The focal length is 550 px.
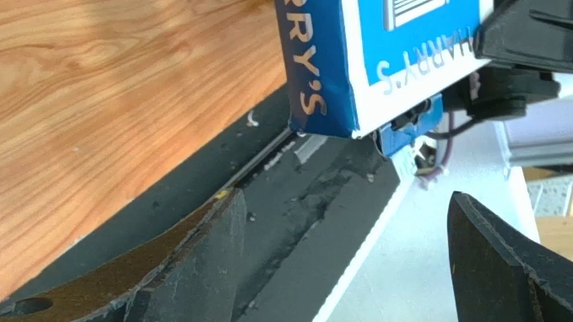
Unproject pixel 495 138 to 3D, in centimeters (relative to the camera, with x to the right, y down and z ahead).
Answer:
(32.2, -3.4, 81.0)

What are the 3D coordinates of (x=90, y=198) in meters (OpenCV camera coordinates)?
(-0.095, 0.018, 0.282)

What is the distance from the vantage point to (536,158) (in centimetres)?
83.9

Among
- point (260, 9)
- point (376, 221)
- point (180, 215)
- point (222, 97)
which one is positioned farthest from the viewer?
point (376, 221)

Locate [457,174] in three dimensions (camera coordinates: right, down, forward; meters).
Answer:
(0.212, 0.017, 0.660)

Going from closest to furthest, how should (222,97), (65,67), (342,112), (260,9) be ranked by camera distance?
(342,112)
(65,67)
(222,97)
(260,9)

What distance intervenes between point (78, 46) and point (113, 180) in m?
0.069

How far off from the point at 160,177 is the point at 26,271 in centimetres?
8.5

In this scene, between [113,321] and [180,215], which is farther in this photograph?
[180,215]

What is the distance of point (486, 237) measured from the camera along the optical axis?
4.08 inches

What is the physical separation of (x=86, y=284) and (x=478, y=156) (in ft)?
2.334

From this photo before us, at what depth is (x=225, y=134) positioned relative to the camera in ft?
1.208

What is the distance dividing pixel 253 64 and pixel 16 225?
0.617ft

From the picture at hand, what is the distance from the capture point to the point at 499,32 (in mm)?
237

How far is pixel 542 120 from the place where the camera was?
80.8 centimetres

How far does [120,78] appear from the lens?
300 mm

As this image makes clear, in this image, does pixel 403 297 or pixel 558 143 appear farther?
pixel 558 143

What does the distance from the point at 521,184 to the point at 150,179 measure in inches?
30.14

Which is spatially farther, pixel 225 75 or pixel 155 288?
pixel 225 75

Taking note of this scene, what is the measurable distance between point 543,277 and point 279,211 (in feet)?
1.021

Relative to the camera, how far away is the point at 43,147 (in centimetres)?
26.5

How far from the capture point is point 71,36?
28.0 cm

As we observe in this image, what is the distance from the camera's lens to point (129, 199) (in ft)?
0.983
